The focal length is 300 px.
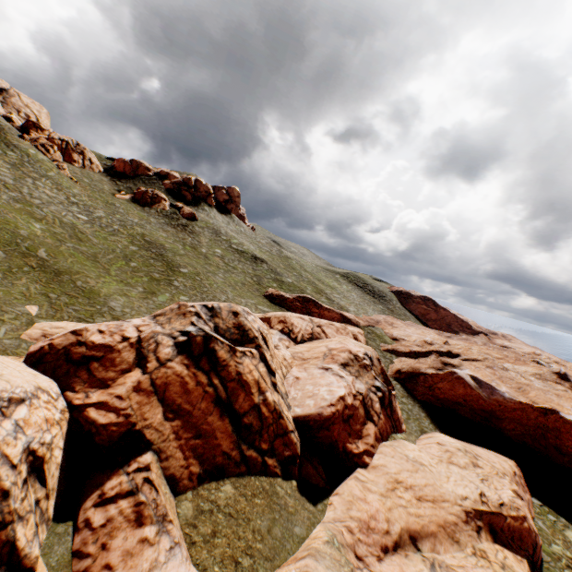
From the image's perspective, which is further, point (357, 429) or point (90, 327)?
point (357, 429)

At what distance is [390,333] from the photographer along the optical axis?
5478cm

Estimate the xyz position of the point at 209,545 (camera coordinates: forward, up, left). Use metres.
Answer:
(14.02, -12.33, 3.61)

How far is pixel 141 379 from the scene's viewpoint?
1650 centimetres

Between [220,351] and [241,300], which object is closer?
[220,351]

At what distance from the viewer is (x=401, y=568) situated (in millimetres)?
16090

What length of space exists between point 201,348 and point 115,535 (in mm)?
9520

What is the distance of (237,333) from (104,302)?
514 inches

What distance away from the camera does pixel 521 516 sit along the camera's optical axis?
20620 mm

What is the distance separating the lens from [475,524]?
64.9ft

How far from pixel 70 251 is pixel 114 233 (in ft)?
34.0

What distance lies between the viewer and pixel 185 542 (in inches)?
543

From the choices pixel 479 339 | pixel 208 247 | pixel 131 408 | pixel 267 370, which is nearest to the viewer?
pixel 131 408

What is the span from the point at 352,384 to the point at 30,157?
53.4 metres

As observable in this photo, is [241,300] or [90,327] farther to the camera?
[241,300]

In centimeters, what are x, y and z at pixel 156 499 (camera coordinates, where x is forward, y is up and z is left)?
(1352, -977, 592)

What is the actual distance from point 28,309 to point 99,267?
1011 cm

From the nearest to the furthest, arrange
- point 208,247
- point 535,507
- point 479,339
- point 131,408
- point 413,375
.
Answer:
1. point 131,408
2. point 535,507
3. point 413,375
4. point 208,247
5. point 479,339

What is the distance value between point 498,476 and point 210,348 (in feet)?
86.2

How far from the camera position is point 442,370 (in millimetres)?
39363

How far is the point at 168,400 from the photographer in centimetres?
1679

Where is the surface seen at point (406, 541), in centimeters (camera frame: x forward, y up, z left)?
(1757, -1524, -719)

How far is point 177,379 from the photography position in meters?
17.5
